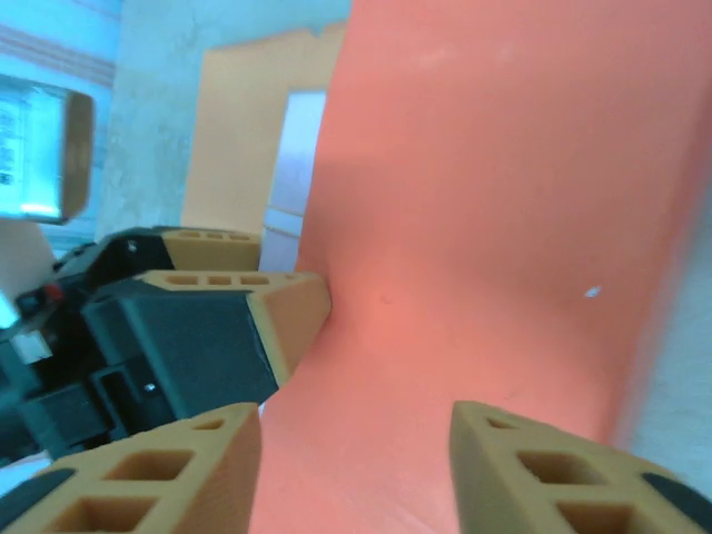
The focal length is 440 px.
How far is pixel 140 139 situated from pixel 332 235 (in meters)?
0.398

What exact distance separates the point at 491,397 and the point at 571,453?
0.060m

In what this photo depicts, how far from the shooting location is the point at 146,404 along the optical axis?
5.31 inches

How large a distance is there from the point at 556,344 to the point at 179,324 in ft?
0.352

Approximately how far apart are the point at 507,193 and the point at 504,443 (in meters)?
0.075

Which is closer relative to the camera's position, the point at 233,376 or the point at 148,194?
the point at 233,376

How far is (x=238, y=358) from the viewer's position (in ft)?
0.452

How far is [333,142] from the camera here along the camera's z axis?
16.8cm

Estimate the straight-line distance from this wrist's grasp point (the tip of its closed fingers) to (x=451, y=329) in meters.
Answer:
0.055

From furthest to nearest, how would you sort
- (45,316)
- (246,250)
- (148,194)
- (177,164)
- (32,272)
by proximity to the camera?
(148,194) > (177,164) > (246,250) > (32,272) > (45,316)

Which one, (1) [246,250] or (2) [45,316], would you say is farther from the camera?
(1) [246,250]

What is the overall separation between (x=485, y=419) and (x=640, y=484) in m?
0.026

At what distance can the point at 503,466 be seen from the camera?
0.066 meters

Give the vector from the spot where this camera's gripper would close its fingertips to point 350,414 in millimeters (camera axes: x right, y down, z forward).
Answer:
(-2, 22, 70)

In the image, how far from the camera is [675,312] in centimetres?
15.0

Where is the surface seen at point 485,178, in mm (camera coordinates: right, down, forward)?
(39, -25, 129)

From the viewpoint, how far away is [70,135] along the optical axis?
0.442ft

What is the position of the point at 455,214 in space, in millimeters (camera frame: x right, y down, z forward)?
(31, -15, 135)

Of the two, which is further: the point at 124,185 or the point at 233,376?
the point at 124,185

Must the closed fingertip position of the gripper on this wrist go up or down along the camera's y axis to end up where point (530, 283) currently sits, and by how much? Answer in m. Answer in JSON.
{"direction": "up", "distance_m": 0.029}

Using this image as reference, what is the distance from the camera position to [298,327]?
150 mm

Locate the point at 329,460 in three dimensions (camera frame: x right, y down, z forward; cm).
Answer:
(-0.9, 7.7, 17.2)

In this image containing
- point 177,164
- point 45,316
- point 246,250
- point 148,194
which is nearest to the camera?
point 45,316

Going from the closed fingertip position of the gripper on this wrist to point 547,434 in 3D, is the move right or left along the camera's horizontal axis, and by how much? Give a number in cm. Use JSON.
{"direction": "right", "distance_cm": 3.3}

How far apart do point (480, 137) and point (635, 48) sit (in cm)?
4.2

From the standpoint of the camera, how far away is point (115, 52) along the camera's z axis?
0.561 meters

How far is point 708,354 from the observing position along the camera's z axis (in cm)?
14.4
